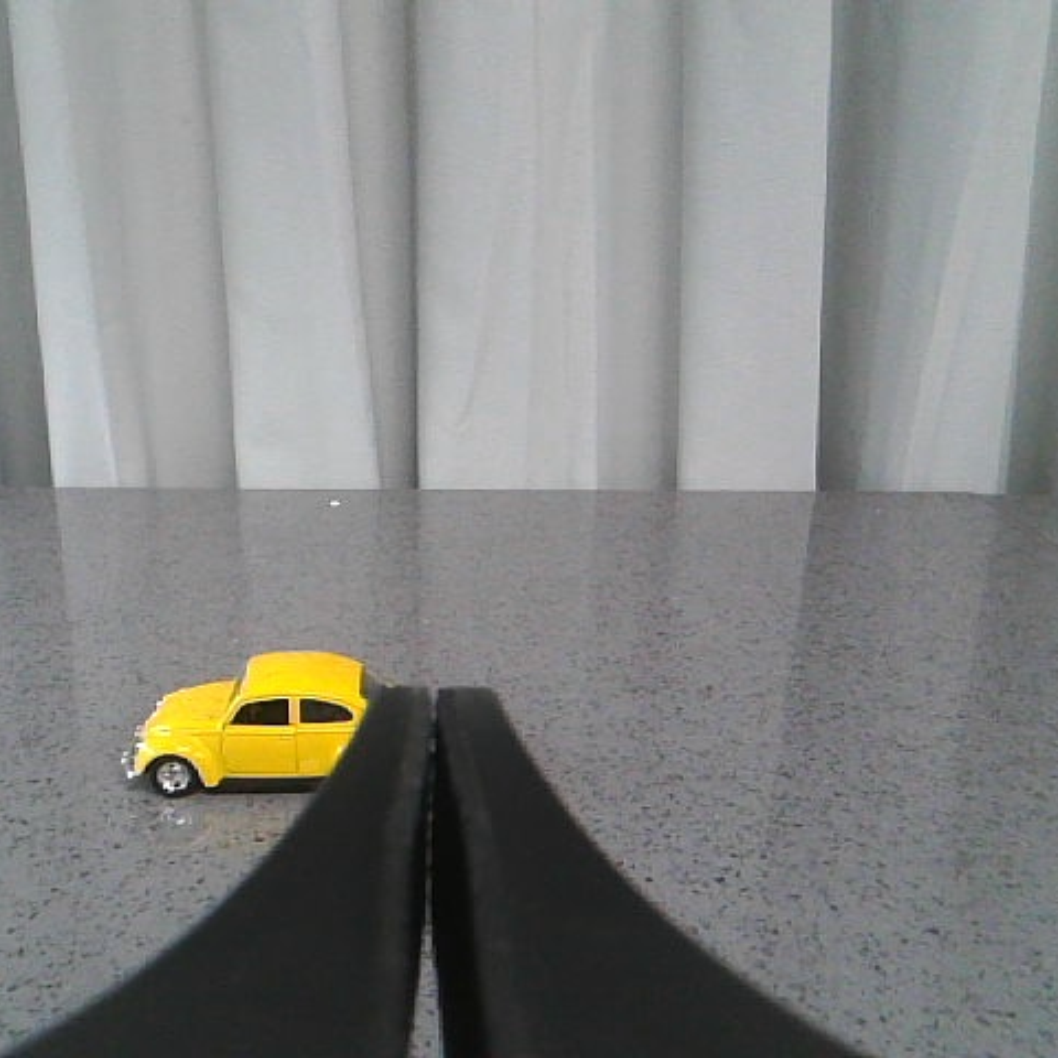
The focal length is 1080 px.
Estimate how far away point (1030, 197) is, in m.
0.689
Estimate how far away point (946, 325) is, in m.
0.708
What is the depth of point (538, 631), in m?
0.521
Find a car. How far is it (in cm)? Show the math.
Location: (278, 721)
Endpoints: (244, 674), (259, 779)
Span in pixels = sqrt((259 - 244)^2 + (779 - 674)^2) = 106 px
Real span ≈ 3.7 cm
Distance from the camera = focal length * real span / span in pixels = 1080 * 3.7 / 106 = 37.7 cm
